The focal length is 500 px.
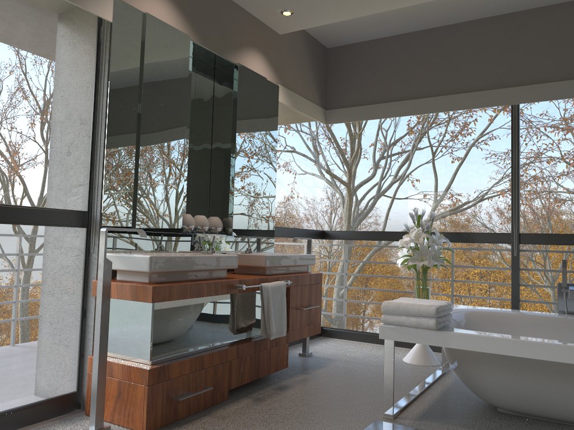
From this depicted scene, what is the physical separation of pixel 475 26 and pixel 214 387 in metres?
3.77

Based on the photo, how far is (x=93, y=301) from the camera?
2719mm

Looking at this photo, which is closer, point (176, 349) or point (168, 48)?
point (176, 349)

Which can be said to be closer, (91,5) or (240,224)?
(91,5)

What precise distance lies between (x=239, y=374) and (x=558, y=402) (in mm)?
1763

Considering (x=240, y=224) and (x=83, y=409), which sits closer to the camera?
(x=83, y=409)

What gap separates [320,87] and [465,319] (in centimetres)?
273

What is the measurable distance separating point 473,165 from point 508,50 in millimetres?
2228

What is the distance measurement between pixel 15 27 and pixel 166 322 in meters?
6.28

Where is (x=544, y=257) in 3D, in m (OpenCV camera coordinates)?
(16.45, 3.03, 31.81)

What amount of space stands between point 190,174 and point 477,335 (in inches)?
88.1

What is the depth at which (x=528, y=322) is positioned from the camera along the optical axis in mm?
3407

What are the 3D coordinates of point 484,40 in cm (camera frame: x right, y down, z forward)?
(176, -151, 442)

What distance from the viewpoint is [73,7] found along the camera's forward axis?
278 inches

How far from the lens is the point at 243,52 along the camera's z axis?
393cm

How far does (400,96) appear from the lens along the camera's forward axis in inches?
188

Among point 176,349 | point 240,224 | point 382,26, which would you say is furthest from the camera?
point 382,26

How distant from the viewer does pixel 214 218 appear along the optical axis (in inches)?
145

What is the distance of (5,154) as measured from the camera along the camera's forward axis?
4.20m

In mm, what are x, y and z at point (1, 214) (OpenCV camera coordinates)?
(-1349, 20, 2352)

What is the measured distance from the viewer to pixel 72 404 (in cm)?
266

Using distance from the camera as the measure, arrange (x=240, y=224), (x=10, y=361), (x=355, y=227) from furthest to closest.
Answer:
(x=355, y=227) → (x=10, y=361) → (x=240, y=224)

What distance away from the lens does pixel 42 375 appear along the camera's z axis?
5.89 metres
